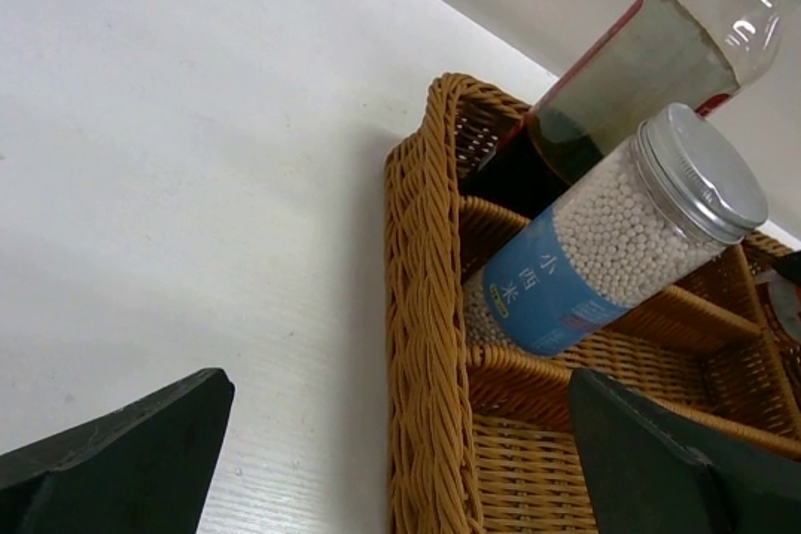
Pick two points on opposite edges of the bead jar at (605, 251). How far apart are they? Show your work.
Physical size: about 5.5 cm
Endpoints: (562, 197), (645, 300)
Apparent size = sqrt((645 - 562)^2 + (300 - 197)^2) = 132 px
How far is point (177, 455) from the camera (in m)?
0.119
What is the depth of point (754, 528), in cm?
7.0
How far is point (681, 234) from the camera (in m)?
0.213
